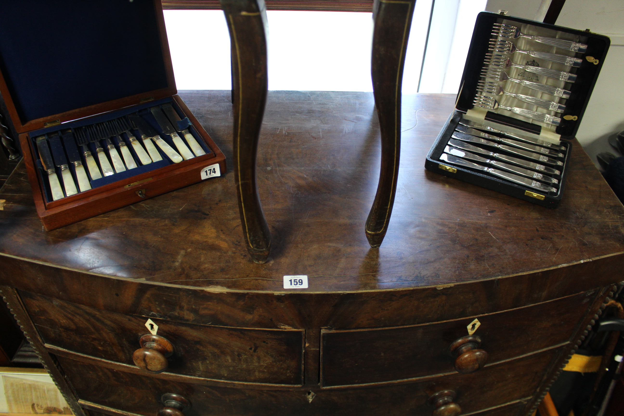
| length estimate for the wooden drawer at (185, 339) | 0.451 meters |
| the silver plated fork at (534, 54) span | 0.170 meters |
